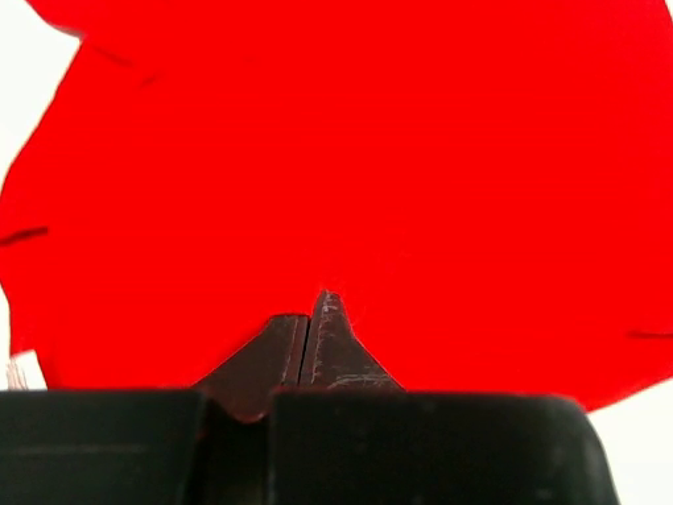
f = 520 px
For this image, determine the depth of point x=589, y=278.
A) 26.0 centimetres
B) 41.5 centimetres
B
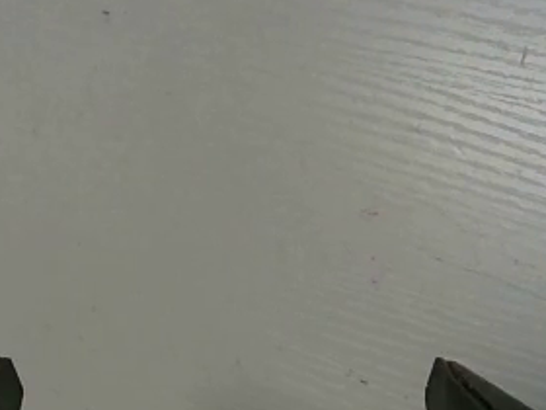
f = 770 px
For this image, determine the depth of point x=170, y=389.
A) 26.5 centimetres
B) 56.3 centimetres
A
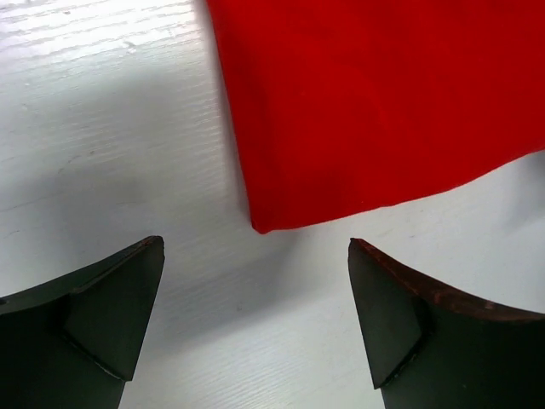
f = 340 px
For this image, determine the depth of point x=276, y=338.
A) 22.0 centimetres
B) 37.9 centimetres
A
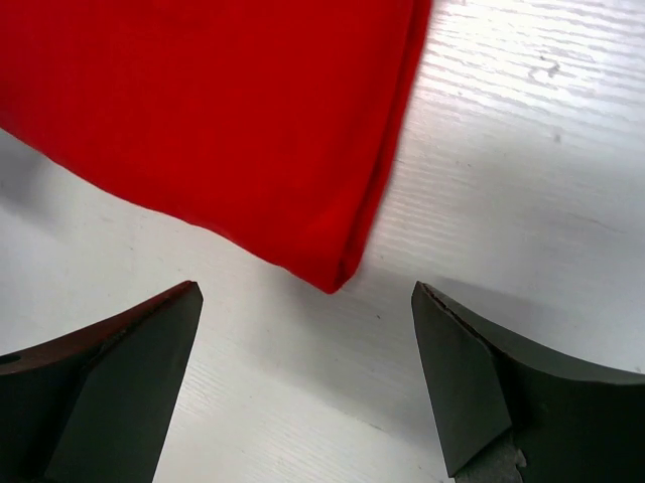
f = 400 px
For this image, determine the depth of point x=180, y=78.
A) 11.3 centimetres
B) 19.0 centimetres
B
